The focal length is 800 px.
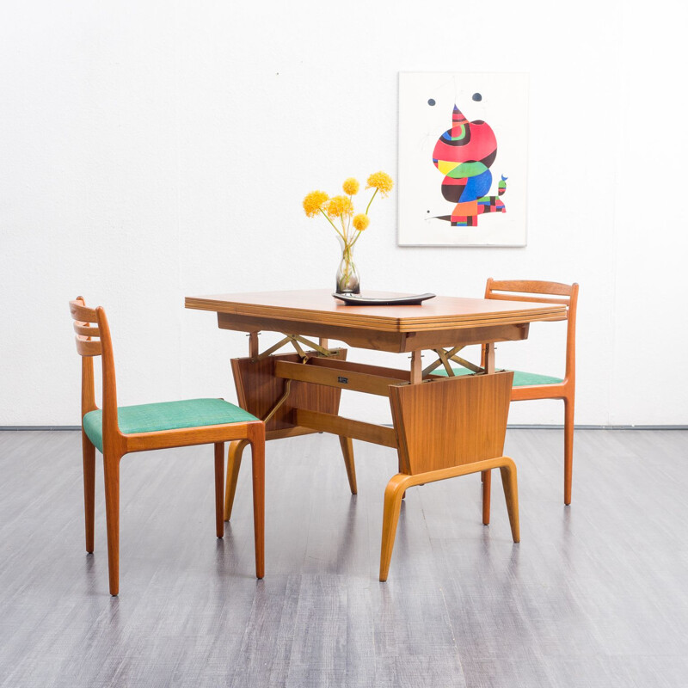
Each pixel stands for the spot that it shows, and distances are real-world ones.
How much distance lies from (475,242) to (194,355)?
5.07 ft

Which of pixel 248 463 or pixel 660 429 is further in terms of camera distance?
pixel 660 429

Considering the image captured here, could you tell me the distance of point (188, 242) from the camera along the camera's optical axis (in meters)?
4.04

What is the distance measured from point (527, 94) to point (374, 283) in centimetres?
120

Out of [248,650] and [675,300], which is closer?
[248,650]

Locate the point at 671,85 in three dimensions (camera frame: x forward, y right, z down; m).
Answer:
(3.99, 1.64, -1.29)

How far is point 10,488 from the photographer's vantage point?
3.04 metres

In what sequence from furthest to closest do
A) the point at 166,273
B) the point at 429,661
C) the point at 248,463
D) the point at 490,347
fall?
1. the point at 166,273
2. the point at 248,463
3. the point at 490,347
4. the point at 429,661

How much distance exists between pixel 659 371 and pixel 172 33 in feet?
9.86

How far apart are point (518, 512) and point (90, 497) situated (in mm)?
1286

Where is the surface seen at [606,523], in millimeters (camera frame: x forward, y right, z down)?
(2646, 873, 595)

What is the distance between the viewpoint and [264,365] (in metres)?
2.69

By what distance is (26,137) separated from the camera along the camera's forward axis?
156 inches

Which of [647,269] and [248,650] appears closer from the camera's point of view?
[248,650]

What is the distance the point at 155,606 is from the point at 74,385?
233 cm

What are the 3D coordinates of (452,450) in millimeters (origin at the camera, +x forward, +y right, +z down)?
(2234, 305, 298)

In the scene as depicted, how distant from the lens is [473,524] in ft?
8.68

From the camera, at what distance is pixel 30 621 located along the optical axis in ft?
6.31

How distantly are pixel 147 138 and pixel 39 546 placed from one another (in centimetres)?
227

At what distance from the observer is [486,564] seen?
2.29 m

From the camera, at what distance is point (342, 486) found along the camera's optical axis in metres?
3.07

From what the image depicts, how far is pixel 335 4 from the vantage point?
3.91 m

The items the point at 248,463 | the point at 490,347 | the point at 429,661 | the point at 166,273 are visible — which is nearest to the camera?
the point at 429,661
